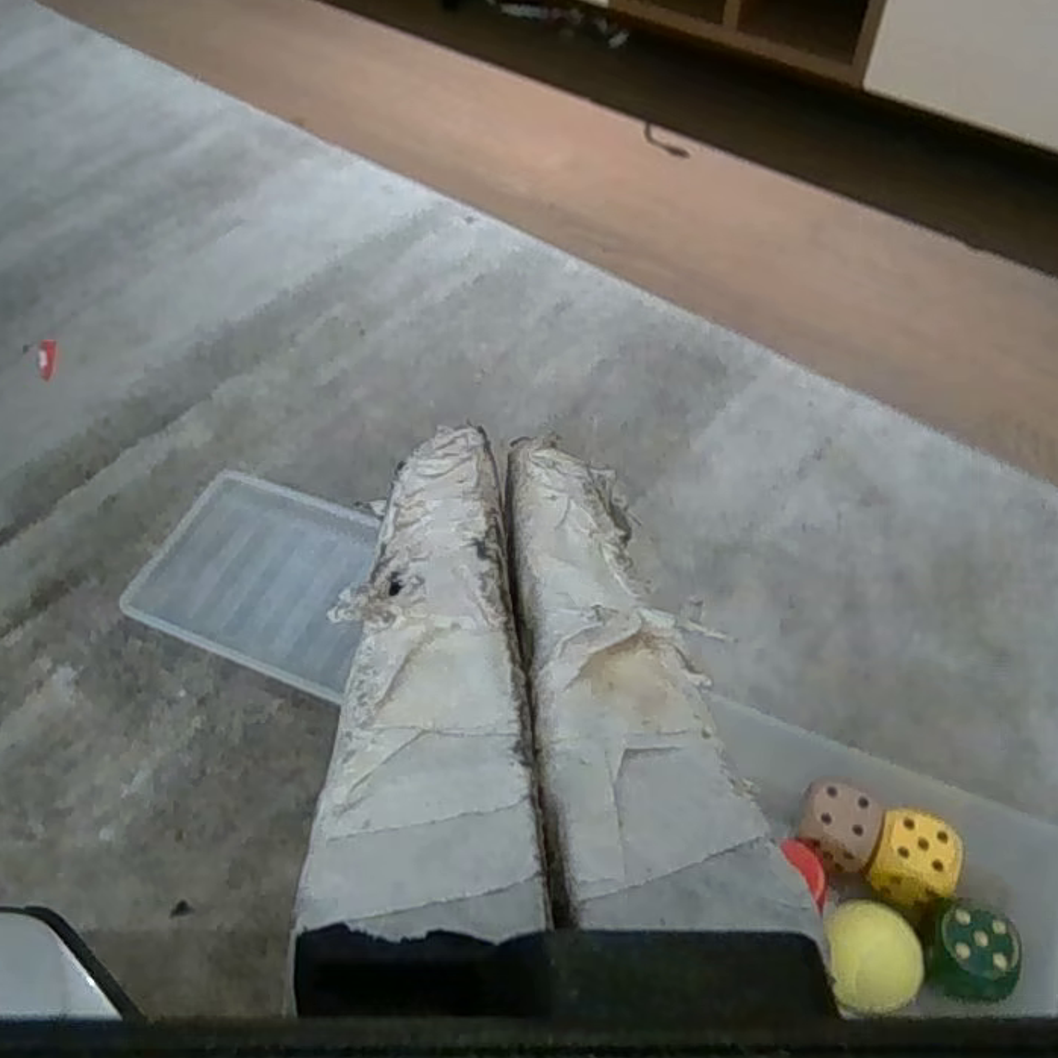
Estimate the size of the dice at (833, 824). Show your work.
Actual size: about 5.1 cm
Edges: (802, 814), (877, 839)
Size in the image = sqrt((877 - 802)^2 + (839 - 814)^2) = 79 px
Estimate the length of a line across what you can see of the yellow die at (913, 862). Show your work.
Actual size: about 5.5 cm
Edges: (875, 850), (958, 878)
Size in the image = sqrt((958 - 875)^2 + (878 - 850)^2) = 88 px
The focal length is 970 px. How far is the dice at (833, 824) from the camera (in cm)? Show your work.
Depth = focal length * actual size / size in the image = 970 * 5.1 / 79 = 62.6 cm
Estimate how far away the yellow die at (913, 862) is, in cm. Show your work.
Depth = focal length * actual size / size in the image = 970 * 5.5 / 88 = 60.6 cm
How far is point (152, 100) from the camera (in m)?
1.49
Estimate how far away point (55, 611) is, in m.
0.90
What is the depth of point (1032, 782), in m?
0.73
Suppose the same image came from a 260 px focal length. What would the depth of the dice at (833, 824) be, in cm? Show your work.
Depth = focal length * actual size / size in the image = 260 * 5.1 / 79 = 16.8 cm
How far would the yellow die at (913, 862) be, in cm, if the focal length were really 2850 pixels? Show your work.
Depth = focal length * actual size / size in the image = 2850 * 5.5 / 88 = 178.1 cm
